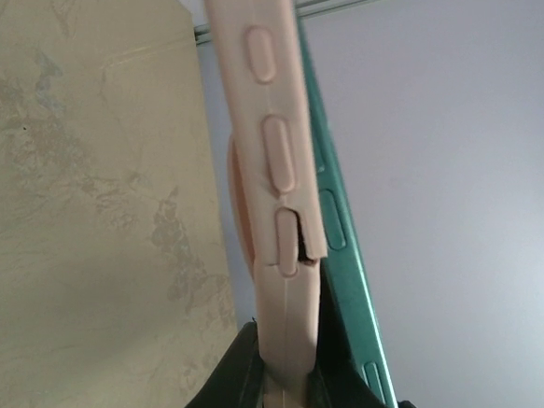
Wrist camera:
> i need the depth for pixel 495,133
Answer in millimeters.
663 mm
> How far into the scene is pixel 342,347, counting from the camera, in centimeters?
7.4 cm
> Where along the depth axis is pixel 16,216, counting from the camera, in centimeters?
30.5 cm
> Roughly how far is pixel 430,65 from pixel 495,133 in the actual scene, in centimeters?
17.6 cm
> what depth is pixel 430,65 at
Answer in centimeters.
68.6 cm
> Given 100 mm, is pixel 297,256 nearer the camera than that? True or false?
True
